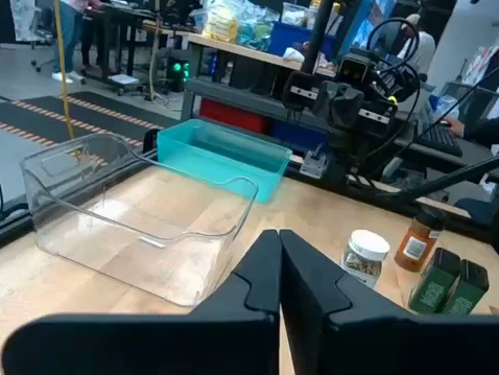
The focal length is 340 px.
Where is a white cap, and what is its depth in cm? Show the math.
Location: (367, 243)
Endpoints: (351, 236), (386, 254)
Span in pixels = √((386 - 351)² + (254 - 236)²) = 39 px
Actual span ≈ 4.4 cm
Distance = focal length × actual span / span in pixels = 340 × 4.4 / 39 = 38.4 cm
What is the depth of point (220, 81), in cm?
269.2
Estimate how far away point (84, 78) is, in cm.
439.6
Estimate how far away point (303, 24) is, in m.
2.302
